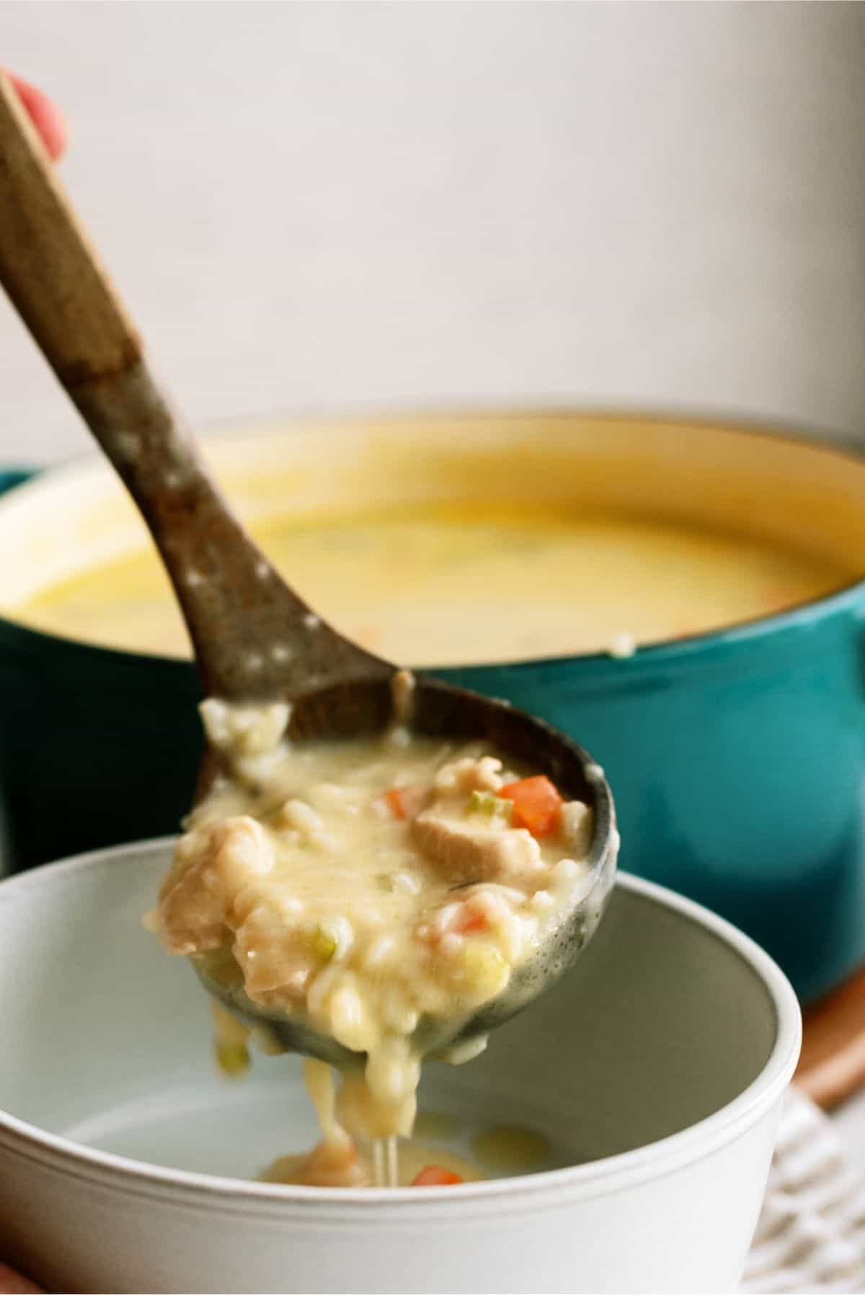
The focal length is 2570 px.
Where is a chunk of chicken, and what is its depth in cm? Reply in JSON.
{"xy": [210, 882], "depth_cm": 47.6}
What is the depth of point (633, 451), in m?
0.710
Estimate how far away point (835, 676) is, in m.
0.560
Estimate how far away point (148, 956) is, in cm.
54.1
